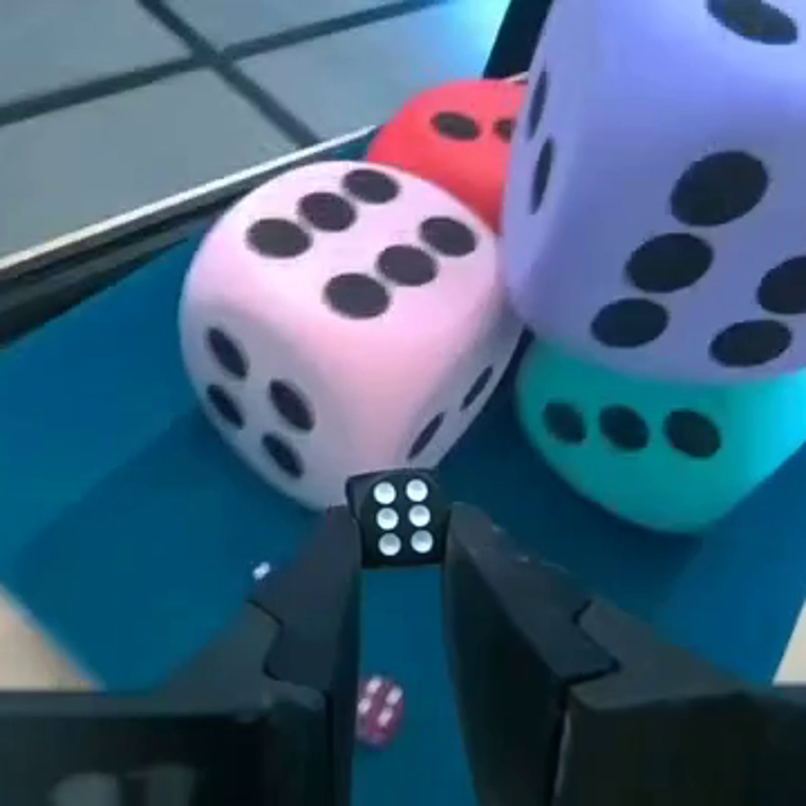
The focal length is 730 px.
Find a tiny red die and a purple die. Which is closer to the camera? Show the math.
Tiny red die: at (377, 710), depth ≈ 19.6 cm
Purple die: at (757, 166), depth ≈ 13.0 cm
Depths: 13.0 < 19.6
Closer: purple die
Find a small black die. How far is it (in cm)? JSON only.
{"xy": [401, 520], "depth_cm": 10.0}
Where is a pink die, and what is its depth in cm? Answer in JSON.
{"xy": [343, 314], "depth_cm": 18.1}
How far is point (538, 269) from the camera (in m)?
0.16
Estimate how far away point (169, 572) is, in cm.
21.9
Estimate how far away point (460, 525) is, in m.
0.10
